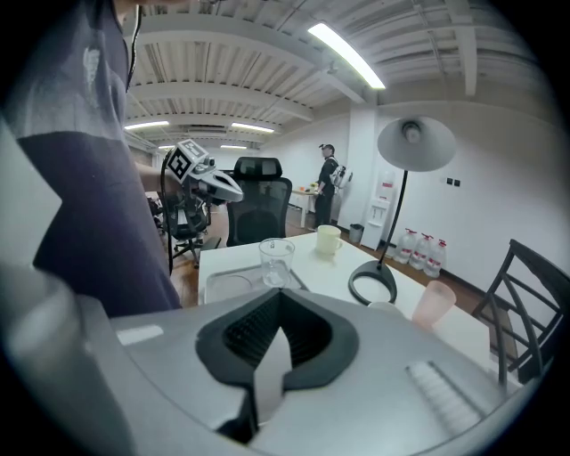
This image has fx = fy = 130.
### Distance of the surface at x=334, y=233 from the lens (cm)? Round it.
51 cm.

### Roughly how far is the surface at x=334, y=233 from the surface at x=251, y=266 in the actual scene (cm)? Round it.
33 cm.

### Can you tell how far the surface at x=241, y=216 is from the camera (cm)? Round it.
97 cm.

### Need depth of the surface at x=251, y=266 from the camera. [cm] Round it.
36 cm.

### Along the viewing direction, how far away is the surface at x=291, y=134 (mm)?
3765 mm.

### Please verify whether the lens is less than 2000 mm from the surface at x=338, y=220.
No.

